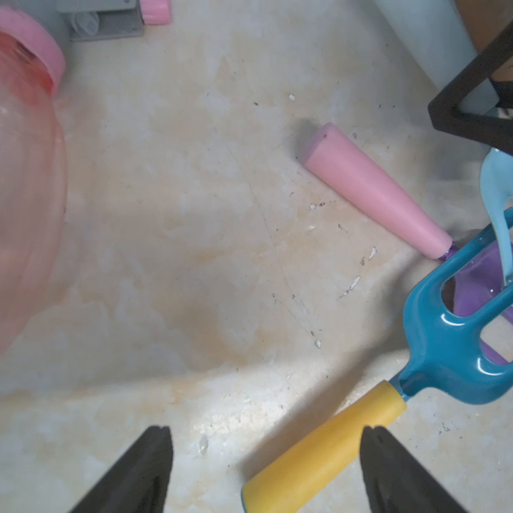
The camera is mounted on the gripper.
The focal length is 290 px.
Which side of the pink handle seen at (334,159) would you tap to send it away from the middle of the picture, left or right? left
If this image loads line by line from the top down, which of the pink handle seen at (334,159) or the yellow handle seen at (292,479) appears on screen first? the pink handle
